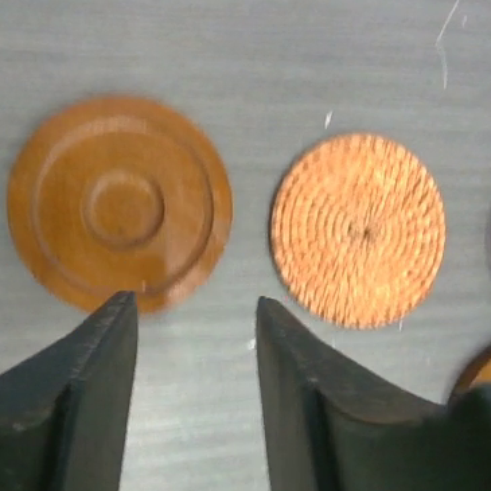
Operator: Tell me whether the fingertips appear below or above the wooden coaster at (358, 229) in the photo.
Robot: The fingertips appear below the wooden coaster at (358, 229) in the photo.
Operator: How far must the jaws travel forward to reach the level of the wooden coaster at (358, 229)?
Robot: It's 0.109 meters.
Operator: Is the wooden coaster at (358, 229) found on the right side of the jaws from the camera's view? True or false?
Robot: true
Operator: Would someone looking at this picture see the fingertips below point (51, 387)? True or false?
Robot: False.
